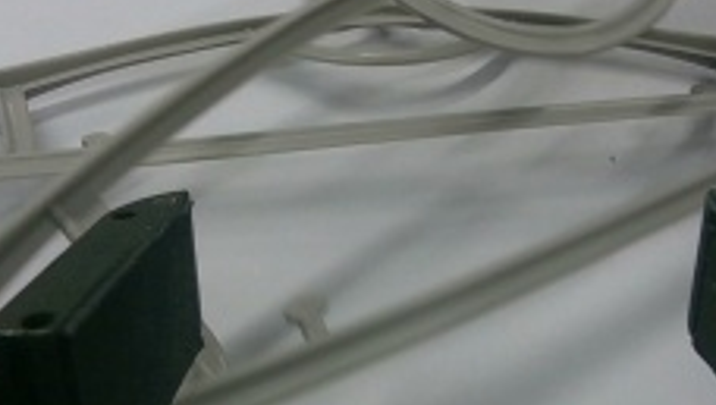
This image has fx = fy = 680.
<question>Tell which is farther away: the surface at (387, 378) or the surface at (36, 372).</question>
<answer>The surface at (387, 378) is the farther one.</answer>
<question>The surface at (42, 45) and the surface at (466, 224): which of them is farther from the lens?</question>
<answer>The surface at (42, 45), by depth.</answer>
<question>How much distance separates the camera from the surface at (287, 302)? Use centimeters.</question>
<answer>The surface at (287, 302) sits about 21.8 centimeters away.</answer>
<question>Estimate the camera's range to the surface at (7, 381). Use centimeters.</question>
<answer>Looks like 6.7 centimeters.</answer>
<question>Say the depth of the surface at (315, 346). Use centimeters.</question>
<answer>About 20.7 centimeters.</answer>
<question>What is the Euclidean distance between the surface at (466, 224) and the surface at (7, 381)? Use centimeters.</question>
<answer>They're about 19.3 centimeters apart.</answer>
